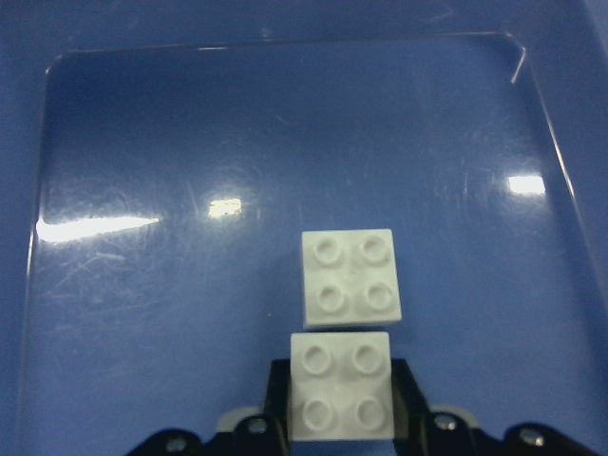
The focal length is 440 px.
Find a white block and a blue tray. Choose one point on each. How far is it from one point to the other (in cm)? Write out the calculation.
White block: at (340, 396), depth ≈ 14.1 cm
Blue tray: at (191, 161), depth ≈ 18.2 cm
Gap in the image plane ≈ 10.0 cm
Depth gap = 18.2 - 14.1 = 4.1 cm
Total distance = √(gap in the image plane² + depth gap²) = √(10.0² + 4.1²) = 10.8 cm
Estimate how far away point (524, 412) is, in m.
0.160
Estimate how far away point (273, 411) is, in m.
0.122
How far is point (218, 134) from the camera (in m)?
0.187
